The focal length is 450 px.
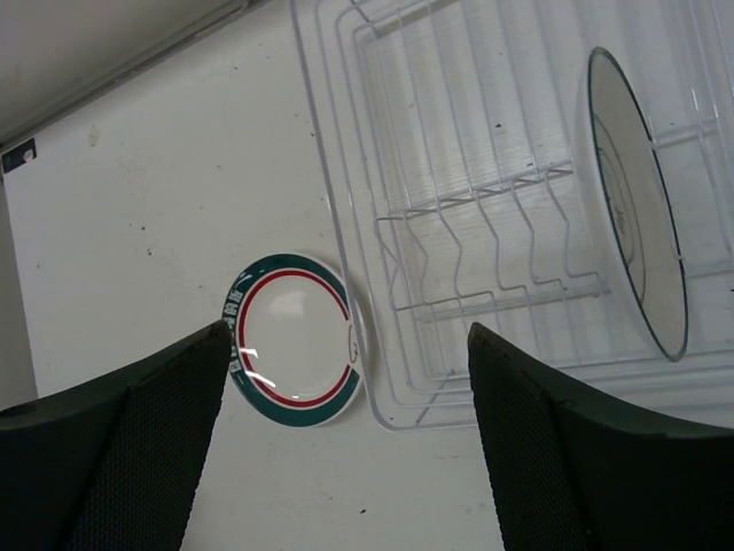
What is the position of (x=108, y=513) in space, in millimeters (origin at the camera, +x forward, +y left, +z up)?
(80, 47, -42)

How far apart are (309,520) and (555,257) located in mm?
420

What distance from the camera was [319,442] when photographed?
53.2 centimetres

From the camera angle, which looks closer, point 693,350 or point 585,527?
point 585,527

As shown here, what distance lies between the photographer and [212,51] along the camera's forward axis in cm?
57.0

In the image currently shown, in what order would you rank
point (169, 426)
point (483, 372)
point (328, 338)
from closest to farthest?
point (169, 426) < point (483, 372) < point (328, 338)

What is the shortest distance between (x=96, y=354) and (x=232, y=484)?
318 millimetres

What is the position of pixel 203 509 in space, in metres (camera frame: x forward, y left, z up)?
(0.627, 0.231, -0.319)

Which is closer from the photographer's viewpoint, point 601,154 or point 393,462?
point 601,154

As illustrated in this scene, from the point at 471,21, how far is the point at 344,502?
1.741ft

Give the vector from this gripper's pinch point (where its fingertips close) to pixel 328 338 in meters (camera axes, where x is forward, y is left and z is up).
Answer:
(0.367, 0.038, -0.047)

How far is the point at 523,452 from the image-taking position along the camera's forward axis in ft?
0.319

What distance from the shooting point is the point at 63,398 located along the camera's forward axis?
85 millimetres

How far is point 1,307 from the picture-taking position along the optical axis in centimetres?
83.7

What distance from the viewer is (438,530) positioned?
1.548ft

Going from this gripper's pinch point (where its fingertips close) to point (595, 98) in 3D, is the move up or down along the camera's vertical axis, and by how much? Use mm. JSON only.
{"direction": "up", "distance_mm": 115}

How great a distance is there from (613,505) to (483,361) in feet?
0.221

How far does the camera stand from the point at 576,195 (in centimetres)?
39.6

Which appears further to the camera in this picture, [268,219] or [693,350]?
[268,219]

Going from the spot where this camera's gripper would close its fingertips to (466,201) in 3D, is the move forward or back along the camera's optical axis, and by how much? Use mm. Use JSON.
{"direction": "forward", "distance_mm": 288}

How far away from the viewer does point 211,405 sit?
0.436 ft

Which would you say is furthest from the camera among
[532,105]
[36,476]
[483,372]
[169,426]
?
[532,105]

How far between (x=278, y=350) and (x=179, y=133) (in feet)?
1.063

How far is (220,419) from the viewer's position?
0.600 metres

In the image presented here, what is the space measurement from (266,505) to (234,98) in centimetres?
51.9

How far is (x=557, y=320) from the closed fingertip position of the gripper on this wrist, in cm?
31.7

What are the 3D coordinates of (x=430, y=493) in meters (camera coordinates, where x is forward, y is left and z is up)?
(0.473, -0.067, -0.223)
